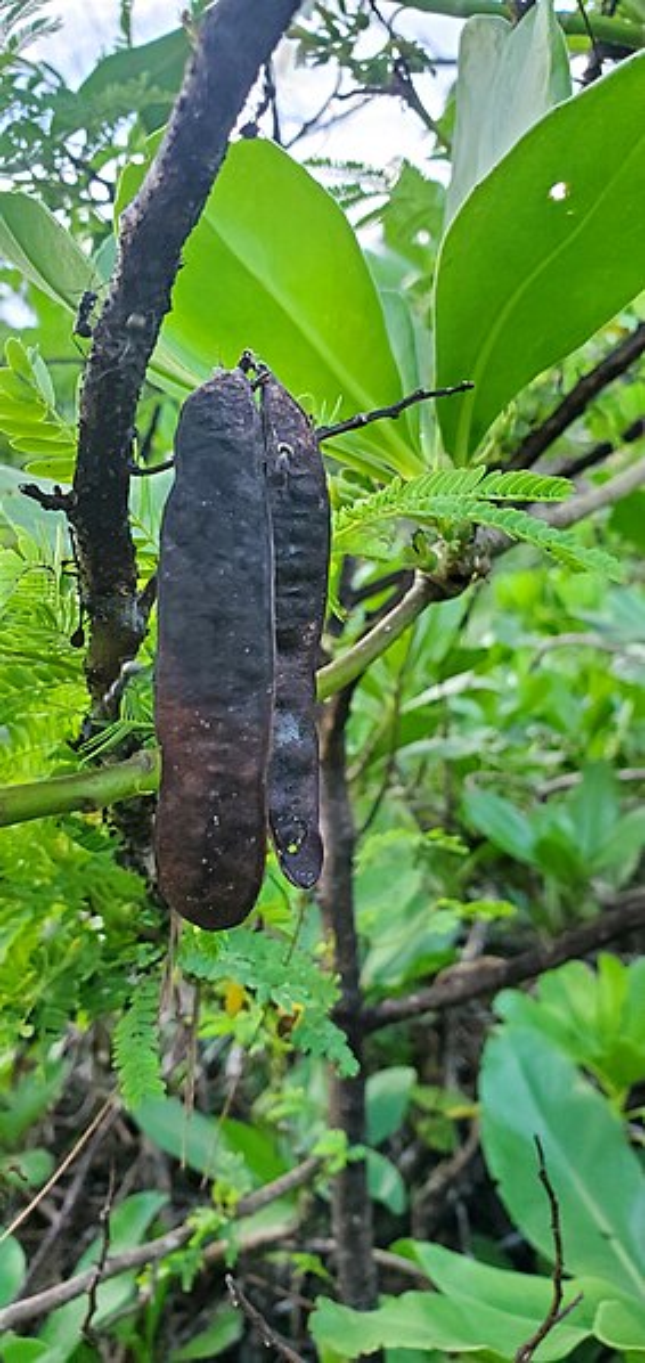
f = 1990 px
Operator: Which of the green leaf near (283, 295) and the tree branch near (347, 1015) is at the greater distance from the camera? Answer in a sentence.
Robot: I'd go with the tree branch.
Operator: The flattened seed pod near (215, 659) vs the spot at pixel (185, 340): is the first one nearer the camera?
Robot: yes
Operator: Give me the range from the camera to the spot at pixel (217, 687). Tell me briefly.
Robot: Close to 49.3cm.
Operator: what is distance of the spot at pixel (249, 315) to the camera
Tell me briefly.
Robot: Around 67.3cm.
Operator: How far is the green leaf near (283, 295) to the tree branch near (347, 1015)? Tell me briefly.
Robot: approx 34.9cm
Operator: Quick one: depth of the spot at pixel (354, 333)? Answer in a sentence.
Robot: That's 67.8cm.
